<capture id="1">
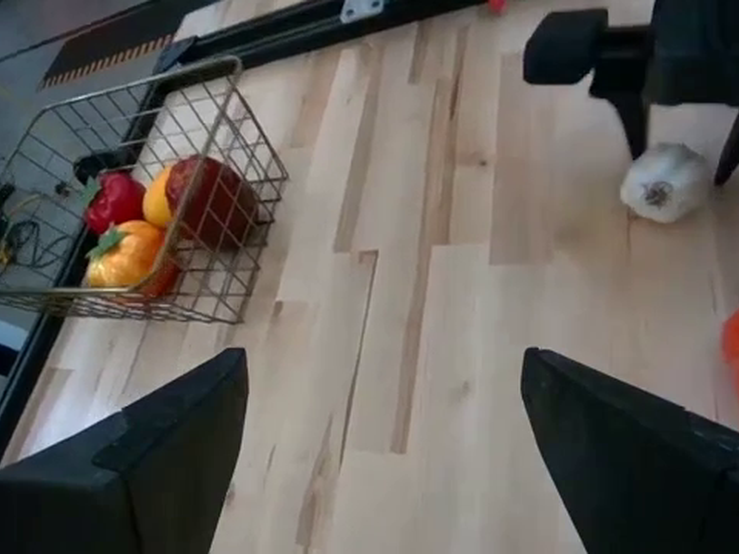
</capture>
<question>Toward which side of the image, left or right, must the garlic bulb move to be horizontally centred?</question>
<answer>Left</answer>
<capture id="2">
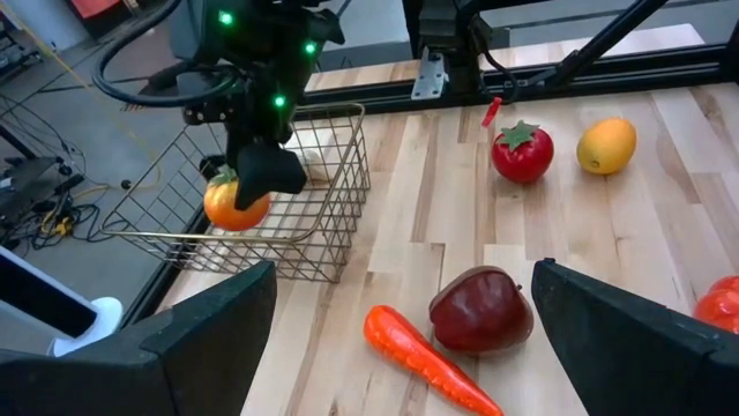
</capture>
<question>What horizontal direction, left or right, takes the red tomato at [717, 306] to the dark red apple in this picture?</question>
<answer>Left</answer>
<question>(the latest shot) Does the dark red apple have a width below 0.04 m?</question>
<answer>No</answer>
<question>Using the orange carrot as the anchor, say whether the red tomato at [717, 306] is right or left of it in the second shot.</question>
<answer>Right</answer>
